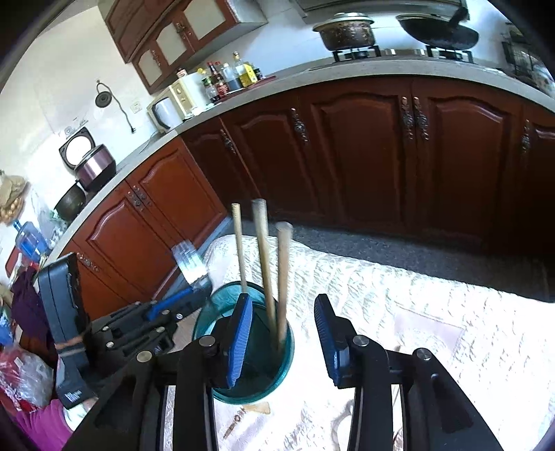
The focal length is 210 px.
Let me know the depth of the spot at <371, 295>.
255 mm
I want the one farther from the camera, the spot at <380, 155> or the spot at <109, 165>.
The spot at <109, 165>
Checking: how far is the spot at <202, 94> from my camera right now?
1057 mm
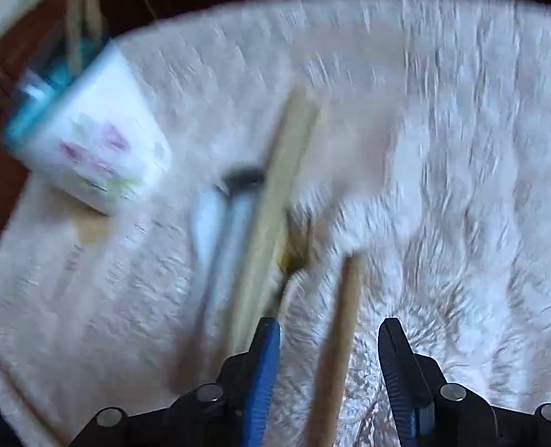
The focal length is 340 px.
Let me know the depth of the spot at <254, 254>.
191 mm
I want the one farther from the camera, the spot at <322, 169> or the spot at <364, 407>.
The spot at <322, 169>
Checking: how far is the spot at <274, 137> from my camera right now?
239 mm
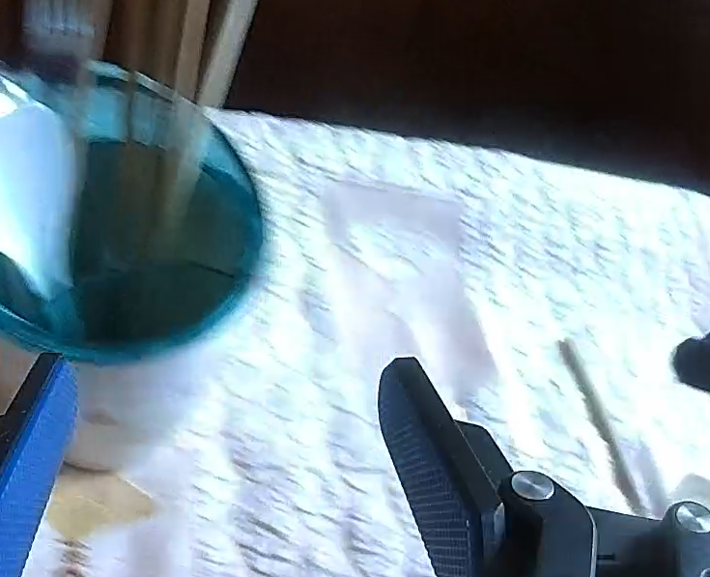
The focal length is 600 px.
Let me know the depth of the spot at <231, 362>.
310 mm
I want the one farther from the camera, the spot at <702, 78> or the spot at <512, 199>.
The spot at <702, 78>
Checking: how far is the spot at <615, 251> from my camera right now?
459 mm
